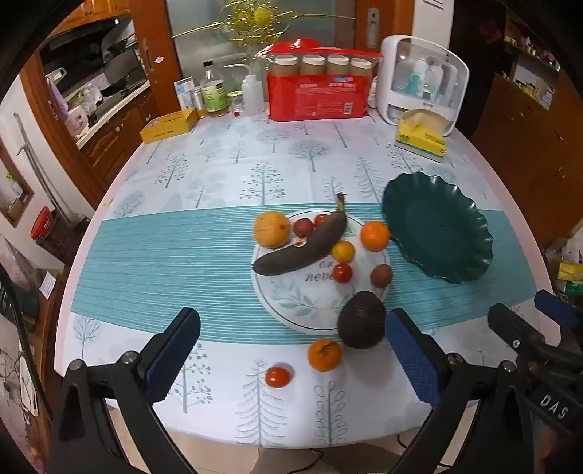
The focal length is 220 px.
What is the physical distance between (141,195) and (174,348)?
47.5 cm

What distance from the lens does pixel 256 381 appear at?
0.23 metres

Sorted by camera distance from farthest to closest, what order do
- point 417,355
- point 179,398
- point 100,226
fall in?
1. point 100,226
2. point 179,398
3. point 417,355

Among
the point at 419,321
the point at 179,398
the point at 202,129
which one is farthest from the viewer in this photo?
the point at 202,129

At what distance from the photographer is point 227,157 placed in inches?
18.37

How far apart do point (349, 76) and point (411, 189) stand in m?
0.34

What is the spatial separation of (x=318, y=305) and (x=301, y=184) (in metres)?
0.23

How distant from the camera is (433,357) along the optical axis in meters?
0.07

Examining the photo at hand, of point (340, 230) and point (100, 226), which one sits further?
point (100, 226)

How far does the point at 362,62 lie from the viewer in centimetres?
41.2

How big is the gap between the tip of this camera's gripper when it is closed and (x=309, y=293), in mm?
166

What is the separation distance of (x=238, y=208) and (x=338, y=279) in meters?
0.21

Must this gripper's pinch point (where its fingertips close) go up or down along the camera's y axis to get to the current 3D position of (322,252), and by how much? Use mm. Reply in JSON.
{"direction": "up", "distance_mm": 27}

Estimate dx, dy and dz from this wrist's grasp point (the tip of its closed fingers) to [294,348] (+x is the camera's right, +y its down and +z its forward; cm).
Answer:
(0.6, 8.9, 12.4)

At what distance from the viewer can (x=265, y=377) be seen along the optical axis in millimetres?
219

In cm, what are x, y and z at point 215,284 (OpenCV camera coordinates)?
(-10.6, 5.4, 30.3)

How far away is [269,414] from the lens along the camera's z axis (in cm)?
21.0

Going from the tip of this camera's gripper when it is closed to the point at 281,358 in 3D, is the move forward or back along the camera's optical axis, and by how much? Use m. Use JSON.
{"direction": "forward", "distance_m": 0.117}

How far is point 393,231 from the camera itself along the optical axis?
1.021 ft

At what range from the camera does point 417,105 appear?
1.469 ft

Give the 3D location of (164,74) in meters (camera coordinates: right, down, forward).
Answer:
(-0.434, -0.596, 0.506)

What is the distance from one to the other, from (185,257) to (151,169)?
1.063ft

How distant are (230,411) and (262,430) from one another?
46 millimetres

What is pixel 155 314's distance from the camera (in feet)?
0.91

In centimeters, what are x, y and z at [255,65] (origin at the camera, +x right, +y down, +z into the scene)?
(-9.8, -52.3, 48.6)

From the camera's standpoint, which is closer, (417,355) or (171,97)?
(417,355)

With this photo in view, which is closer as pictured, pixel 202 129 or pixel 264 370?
pixel 264 370
